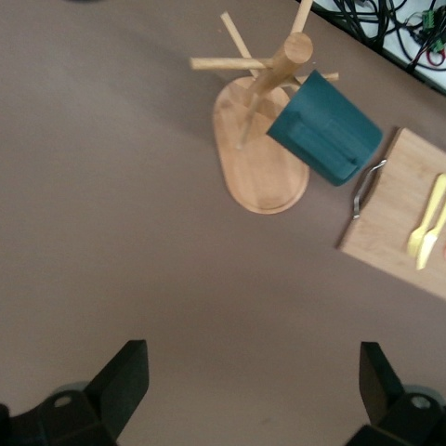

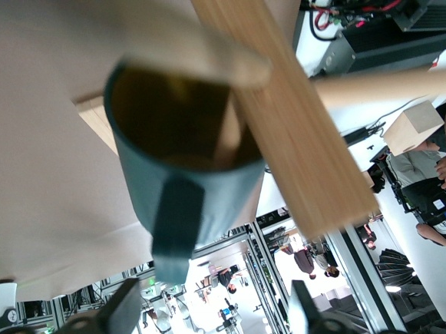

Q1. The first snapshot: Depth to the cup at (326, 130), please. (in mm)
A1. 339mm

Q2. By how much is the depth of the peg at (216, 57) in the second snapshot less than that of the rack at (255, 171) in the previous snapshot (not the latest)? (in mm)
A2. 489mm

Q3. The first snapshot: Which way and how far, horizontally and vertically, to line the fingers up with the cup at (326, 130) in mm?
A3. 57mm to the right; 137mm up

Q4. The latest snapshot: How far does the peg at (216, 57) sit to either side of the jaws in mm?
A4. 5mm to the right

